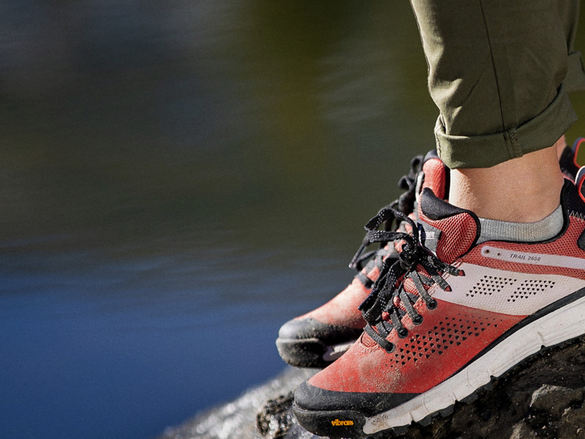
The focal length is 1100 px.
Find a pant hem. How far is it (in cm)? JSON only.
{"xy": [507, 139], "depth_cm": 76.5}
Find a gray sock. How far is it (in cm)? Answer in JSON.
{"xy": [522, 229], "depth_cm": 83.2}
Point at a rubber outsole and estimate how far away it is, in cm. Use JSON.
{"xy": [491, 359], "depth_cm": 83.2}
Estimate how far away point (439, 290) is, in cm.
82.9
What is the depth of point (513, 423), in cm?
81.5
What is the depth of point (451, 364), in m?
0.821
